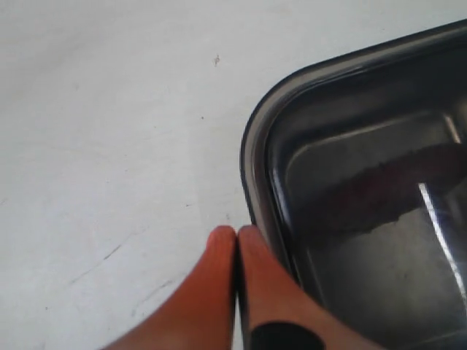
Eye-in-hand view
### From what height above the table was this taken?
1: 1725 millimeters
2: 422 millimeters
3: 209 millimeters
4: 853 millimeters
3

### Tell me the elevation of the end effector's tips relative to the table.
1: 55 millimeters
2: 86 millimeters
2

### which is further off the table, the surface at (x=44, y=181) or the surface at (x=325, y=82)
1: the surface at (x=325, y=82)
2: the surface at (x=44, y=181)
1

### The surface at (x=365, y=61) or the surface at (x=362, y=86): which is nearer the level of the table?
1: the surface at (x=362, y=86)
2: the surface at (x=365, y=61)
1

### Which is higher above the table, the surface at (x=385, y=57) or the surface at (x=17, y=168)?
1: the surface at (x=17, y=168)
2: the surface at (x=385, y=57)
2

